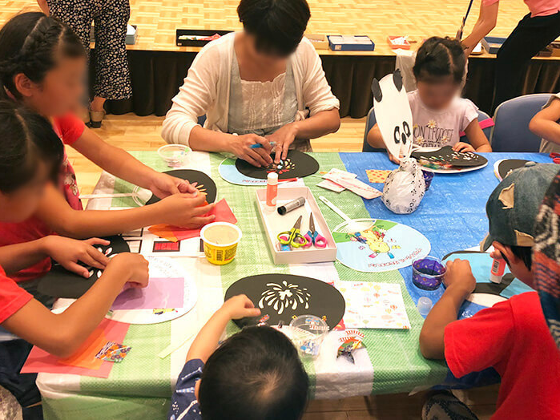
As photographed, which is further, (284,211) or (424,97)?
(424,97)

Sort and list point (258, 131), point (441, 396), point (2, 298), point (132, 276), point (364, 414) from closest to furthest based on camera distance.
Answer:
point (2, 298)
point (132, 276)
point (441, 396)
point (364, 414)
point (258, 131)

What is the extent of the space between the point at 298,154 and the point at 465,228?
710 mm

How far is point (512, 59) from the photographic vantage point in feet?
12.0

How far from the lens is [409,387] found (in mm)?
1188

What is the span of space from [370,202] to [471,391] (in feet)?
2.90

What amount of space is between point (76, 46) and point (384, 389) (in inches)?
51.1

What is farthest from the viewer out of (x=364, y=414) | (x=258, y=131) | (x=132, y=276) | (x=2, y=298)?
(x=258, y=131)

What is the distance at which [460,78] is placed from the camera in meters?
2.28

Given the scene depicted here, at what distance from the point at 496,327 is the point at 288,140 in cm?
116

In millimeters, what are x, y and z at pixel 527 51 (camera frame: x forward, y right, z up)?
(3583, 1705, 1090)

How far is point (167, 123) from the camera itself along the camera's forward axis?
6.80 ft

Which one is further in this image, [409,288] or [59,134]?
[59,134]

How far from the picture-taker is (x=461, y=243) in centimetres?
161

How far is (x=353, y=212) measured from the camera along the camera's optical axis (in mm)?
1717

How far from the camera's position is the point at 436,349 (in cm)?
117

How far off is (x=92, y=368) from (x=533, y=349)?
933 millimetres

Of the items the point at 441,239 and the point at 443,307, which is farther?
the point at 441,239

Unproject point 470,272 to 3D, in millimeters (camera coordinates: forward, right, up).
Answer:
(1370, 501, -163)

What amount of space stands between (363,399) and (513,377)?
34.8 inches

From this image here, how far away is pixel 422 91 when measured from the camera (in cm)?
236

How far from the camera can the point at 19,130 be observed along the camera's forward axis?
1.12 m

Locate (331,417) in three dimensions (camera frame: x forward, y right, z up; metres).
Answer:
(1.89, 0.19, -0.75)
